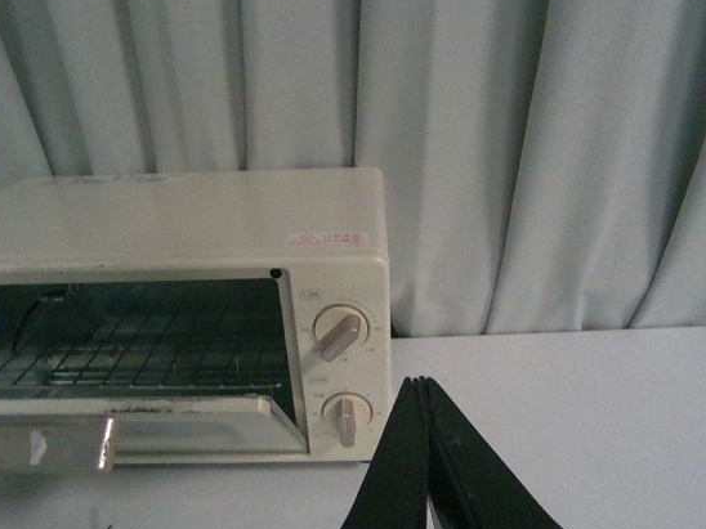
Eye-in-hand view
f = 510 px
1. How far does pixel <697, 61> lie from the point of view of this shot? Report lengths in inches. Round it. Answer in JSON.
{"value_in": 17}
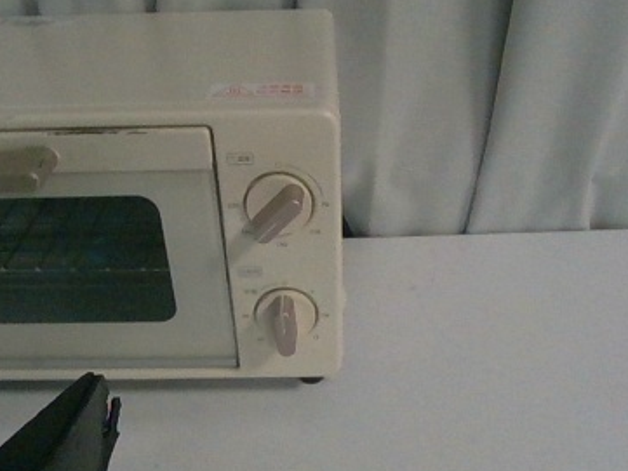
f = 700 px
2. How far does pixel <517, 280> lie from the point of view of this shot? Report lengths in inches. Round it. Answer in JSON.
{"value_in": 22}
